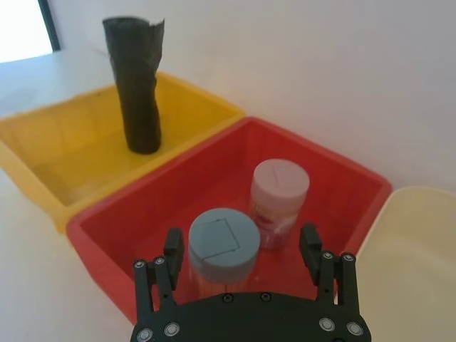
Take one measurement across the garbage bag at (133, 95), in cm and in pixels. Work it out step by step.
Physical size ≈ 16.2 cm
Edges: (133, 17), (133, 152)
Apparent size = 152 - 17 = 135 px
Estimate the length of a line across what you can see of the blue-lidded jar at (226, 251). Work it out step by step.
Physical size ≈ 4.7 cm
Edges: (189, 255), (258, 248)
Apparent size = √((258 - 189)² + (255 - 248)²) = 69 px
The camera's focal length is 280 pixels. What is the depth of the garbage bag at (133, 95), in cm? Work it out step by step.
Depth = focal length × physical size / apparent size = 280 × 16.2 / 135 = 33.6 cm
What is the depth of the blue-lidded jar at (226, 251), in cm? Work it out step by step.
Depth = focal length × physical size / apparent size = 280 × 4.7 / 69 = 19.1 cm
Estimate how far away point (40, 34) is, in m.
0.755
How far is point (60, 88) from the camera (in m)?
0.502
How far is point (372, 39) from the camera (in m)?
0.295
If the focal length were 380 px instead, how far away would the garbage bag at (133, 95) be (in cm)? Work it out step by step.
Depth = focal length × physical size / apparent size = 380 × 16.2 / 135 = 45.6 cm
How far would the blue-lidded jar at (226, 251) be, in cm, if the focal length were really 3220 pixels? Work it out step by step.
Depth = focal length × physical size / apparent size = 3220 × 4.7 / 69 = 219.3 cm
